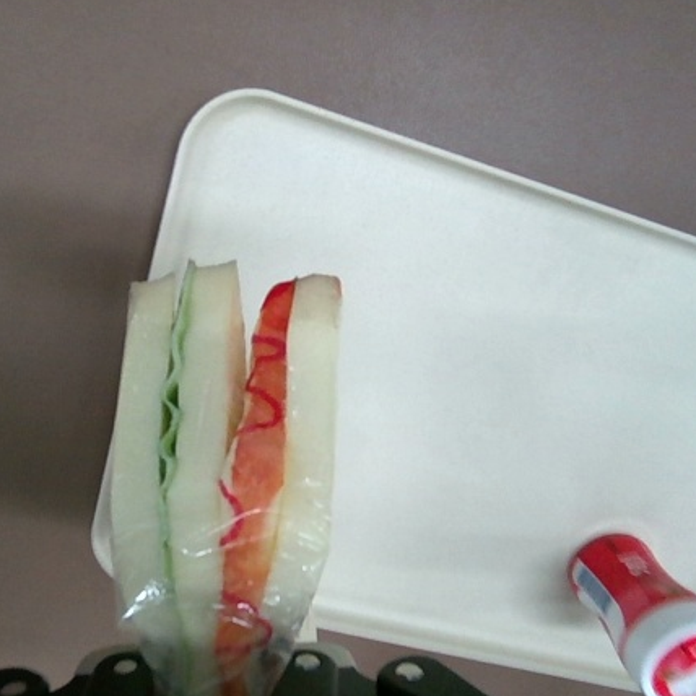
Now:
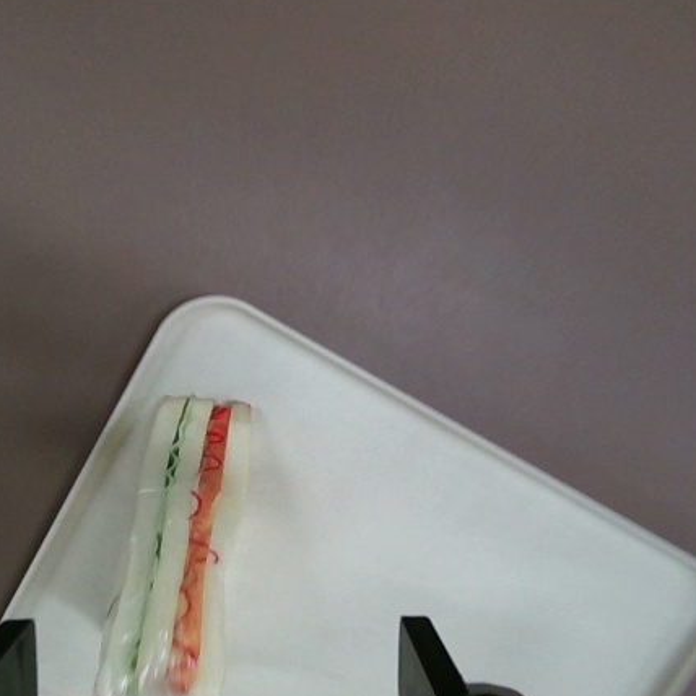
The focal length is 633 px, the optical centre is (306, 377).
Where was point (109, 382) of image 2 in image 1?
[143, 221]
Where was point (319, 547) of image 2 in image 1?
[408, 356]
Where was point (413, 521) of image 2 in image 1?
[507, 308]
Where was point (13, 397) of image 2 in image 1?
[48, 259]
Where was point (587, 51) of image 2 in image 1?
out of view
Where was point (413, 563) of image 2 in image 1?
[514, 355]
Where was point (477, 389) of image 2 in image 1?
[558, 139]
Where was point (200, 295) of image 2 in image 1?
[220, 93]
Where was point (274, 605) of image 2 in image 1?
[371, 427]
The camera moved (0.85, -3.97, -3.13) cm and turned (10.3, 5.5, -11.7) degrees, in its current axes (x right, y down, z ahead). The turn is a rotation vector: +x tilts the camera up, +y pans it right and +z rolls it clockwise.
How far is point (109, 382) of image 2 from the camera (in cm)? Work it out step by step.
In image 1: (143, 221)
Lens distortion: small
Corrected for the turn = (143, 221) rotated by (-10.3, -5.5, 11.7) degrees = (107, 299)
Shift in y = 299 - 382 = -83 px
Pixels from centre = 299 - 377 = -78 px
Depth = (focal length × move down - pixels from centre × move ahead) / shift = (633 × (-3.97) - (-78) × (-3.13)) / (-83) = (-2513.01 - 244.14) / (-83) = -2757.15 / (-83) = 33.2 cm
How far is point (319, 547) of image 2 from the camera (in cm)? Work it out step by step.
In image 1: (408, 356)
Lens distortion: small
Corrected for the turn = (408, 356) rotated by (-10.3, -5.5, 11.7) degrees = (338, 484)
Shift in y = 484 - 547 = -63 px
Pixels from centre = 484 - 377 = 107 px
Depth = (focal length × move down - pixels from centre × move ahead) / shift = (633 × (-3.97) - 107 × (-3.13)) / (-63) = (-2513.01 - (-334.91)) / (-63) = -2178.1 / (-63) = 34.6 cm
